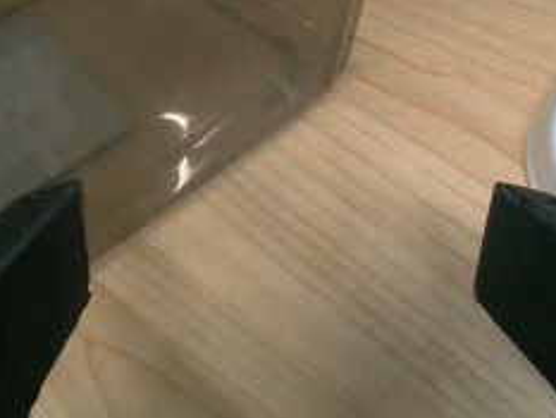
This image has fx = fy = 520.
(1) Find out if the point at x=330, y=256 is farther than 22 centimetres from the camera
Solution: no
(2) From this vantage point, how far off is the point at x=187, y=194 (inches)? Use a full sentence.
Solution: The point at x=187, y=194 lies at roughly 5.6 inches from the camera.
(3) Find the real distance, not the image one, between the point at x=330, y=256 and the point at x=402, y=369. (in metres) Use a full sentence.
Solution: A string stretched from the point at x=330, y=256 to the point at x=402, y=369 would measure 0.031 metres.
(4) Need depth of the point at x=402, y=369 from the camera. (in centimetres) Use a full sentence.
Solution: The point at x=402, y=369 has a depth from the camera of 11.8 centimetres.
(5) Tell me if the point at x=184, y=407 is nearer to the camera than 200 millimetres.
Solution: yes
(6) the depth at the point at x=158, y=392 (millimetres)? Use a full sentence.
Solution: The distance from the camera to the point at x=158, y=392 is 115 millimetres.
